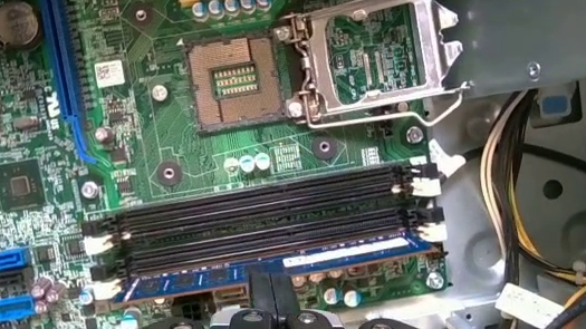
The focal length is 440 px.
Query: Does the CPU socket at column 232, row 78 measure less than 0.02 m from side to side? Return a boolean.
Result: False
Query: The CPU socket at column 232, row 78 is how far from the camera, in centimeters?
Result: 21 cm
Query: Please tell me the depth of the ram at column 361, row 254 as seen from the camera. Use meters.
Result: 0.18 m
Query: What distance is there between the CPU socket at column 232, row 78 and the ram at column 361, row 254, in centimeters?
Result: 10 cm
